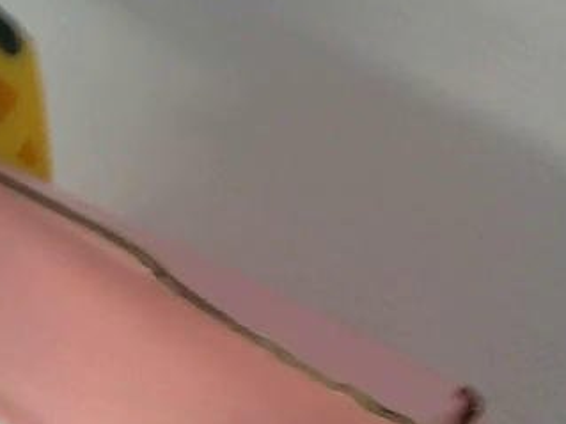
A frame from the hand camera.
Operator: nearer the camera? the point at [400, 117] or the point at [102, 290]
Robot: The point at [102, 290]
Operator: Does the camera see the point at [215, 103] from a shorter distance than the point at [554, 199]?
Robot: Nope
Operator: The point at [50, 403] is how far from the camera?
Robot: Approx. 10.3 centimeters
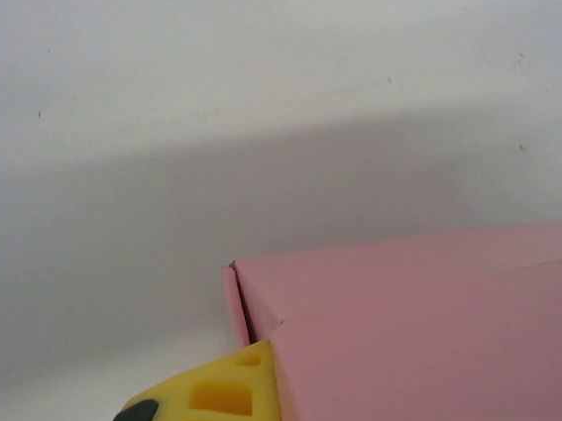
Operator: nearer the camera? the point at [338, 238] or the point at [16, 417]
Robot: The point at [16, 417]
Operator: Does the camera see the point at [476, 127] from a shorter distance than the point at [261, 261]?
Robot: Nope
Operator: The point at [221, 26] is how far from the camera?
Robot: Approx. 22.5 centimeters
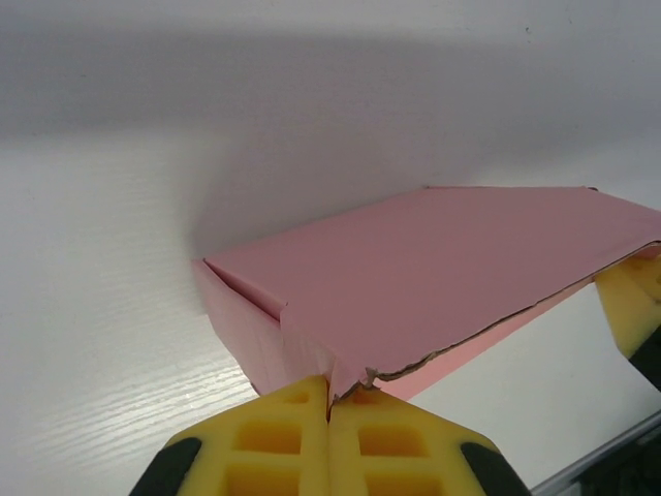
Operator: nearer the camera? the point at [221, 454] or the point at [126, 149]
Robot: The point at [221, 454]
Operator: Does the camera see the point at [162, 429] from a shorter distance than the point at [311, 367]?
Robot: Nope
Operator: The point at [473, 411] is how far from the camera?
Robot: Approx. 29.6 centimeters
